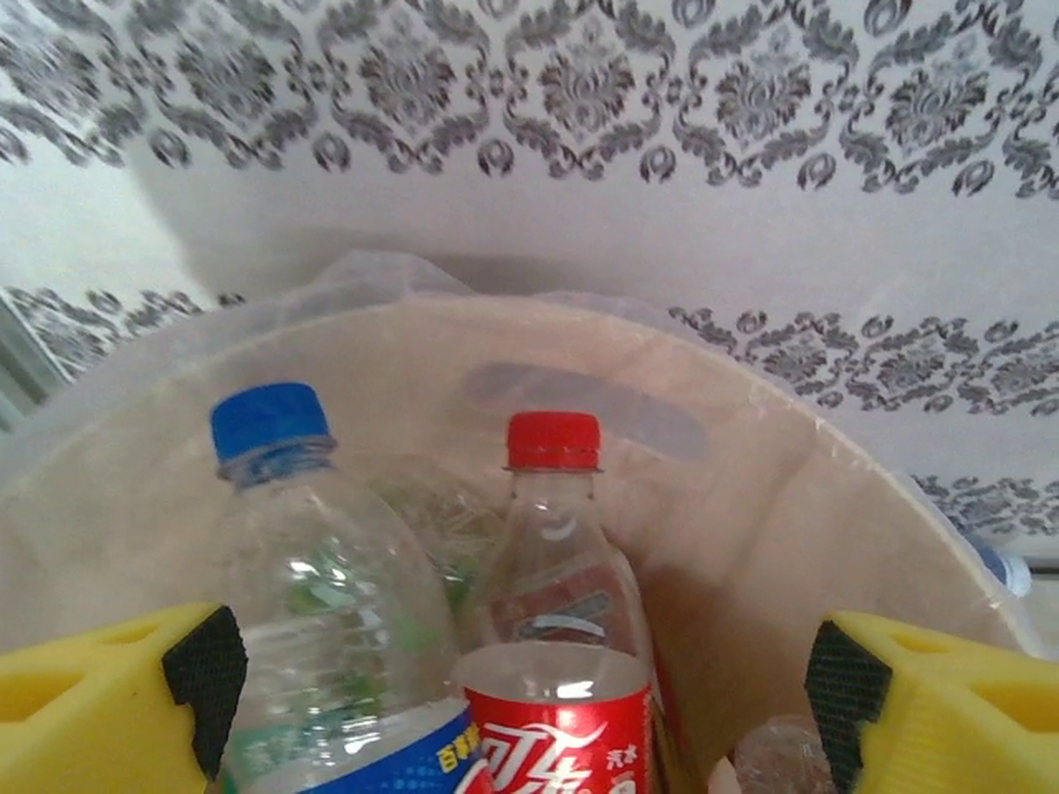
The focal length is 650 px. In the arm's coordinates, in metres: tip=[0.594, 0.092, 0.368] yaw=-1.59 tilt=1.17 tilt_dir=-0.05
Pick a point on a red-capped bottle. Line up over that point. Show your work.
Red-capped bottle: at (556, 530)
Where the gripper would land: (498, 781)
Gap right in the picture ≈ 0.018 m
Gap up in the picture ≈ 0.076 m
Picture right, in the arm's axes = (cos(yaw), sin(yaw)) = (cos(-1.59), sin(-1.59)) = (-0.019, -1.000)
Picture up, in the arm's axes = (-sin(yaw), cos(yaw)) = (1.000, -0.019)
Move = gap right * picture right + gap up * picture up = 0.018 * (-0.019, -1.000) + 0.076 * (1.000, -0.019) = (0.076, -0.019) m
New position = tip + move = (0.594, 0.092) + (0.076, -0.019) = (0.670, 0.073) m
Length of the move = sqrt(0.076^2 + (-0.019)^2) = 0.078 m
Lined up before moving (within 0.02 m)? 0.078 >= 0.02, so no
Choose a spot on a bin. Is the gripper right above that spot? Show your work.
Bin: at (753, 480)
Where the gripper would land: (498, 781)
Gap right in the picture ≈ 0.078 m
Gap up in the picture ≈ 0.083 m
Picture right, in the arm's axes = (cos(yaw), sin(yaw)) = (cos(-1.59), sin(-1.59)) = (-0.019, -1.000)
Picture up, in the arm's axes = (-sin(yaw), cos(yaw)) = (1.000, -0.019)
Move = gap right * picture right + gap up * picture up = 0.078 * (-0.019, -1.000) + 0.083 * (1.000, -0.019) = (0.082, -0.080) m
New position = tip + move = (0.594, 0.092) + (0.082, -0.080) = (0.676, 0.012) m
Length of the move = sqrt(0.082^2 + (-0.080)^2) = 0.115 m
Lined up (within 0.02 m)? 0.115 >= 0.02, so no
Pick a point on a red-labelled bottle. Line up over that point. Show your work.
Red-labelled bottle: at (556, 727)
Where the gripper would land: (498, 781)
Gap right in the picture ≈ 0.015 m
Gap up in the picture ≈ 0.012 m
Picture right, in the arm's axes = (cos(yaw), sin(yaw)) = (cos(-1.59), sin(-1.59)) = (-0.019, -1.000)
Picture up, in the arm's axes = (-sin(yaw), cos(yaw)) = (1.000, -0.019)
Move = gap right * picture right + gap up * picture up = 0.015 * (-0.019, -1.000) + 0.012 * (1.000, -0.019) = (0.012, -0.015) m
New position = tip + move = (0.594, 0.092) + (0.012, -0.015) = (0.606, 0.077) m
Length of the move = sqrt(0.012^2 + (-0.015)^2) = 0.019 m
Lined up before moving (within 0.02 m)? 0.019 < 0.02, so yes
